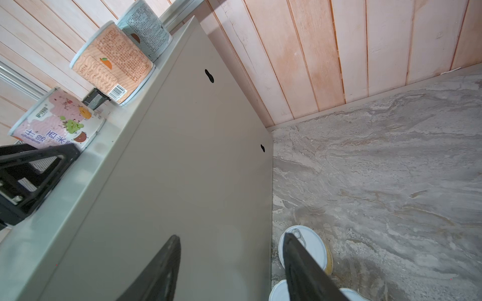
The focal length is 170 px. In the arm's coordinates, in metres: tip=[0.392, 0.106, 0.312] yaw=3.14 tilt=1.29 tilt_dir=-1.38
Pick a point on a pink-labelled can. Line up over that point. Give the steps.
Pink-labelled can: at (59, 121)
Going straight down, the gripper lands at: (329, 290)
Error right in the image ~ -0.182 m
Error up in the image ~ 0.136 m
Image right, in the arm's axes = (cos(yaw), sin(yaw)) = (cos(3.14), sin(3.14)) = (-1.000, 0.002)
Image up, in the arm's axes = (-sin(yaw), cos(yaw)) = (-0.002, -1.000)
Move = error right * image right + error up * image up = -0.182 * (-1.000, 0.002) + 0.136 * (-0.002, -1.000) = (0.182, -0.136) m
Target = tip + move = (0.392, 0.106) + (0.182, -0.136) = (0.574, -0.030) m
Length of the move = sqrt(0.182**2 + (-0.136)**2) = 0.227 m
Lined up before moving (within 0.02 m)? 0.227 >= 0.02, so no
